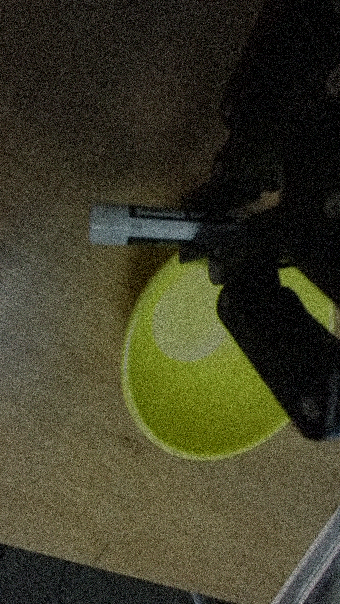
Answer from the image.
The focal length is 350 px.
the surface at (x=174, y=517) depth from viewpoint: 0.363 m
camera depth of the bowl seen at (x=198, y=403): 0.291 m
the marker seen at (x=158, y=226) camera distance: 0.150 m
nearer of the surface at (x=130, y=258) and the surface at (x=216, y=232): the surface at (x=216, y=232)
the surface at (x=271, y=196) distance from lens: 0.309 m
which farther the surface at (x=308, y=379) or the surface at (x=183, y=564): the surface at (x=183, y=564)
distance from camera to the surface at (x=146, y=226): 0.149 m
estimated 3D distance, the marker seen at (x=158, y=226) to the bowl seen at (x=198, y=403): 0.186 m
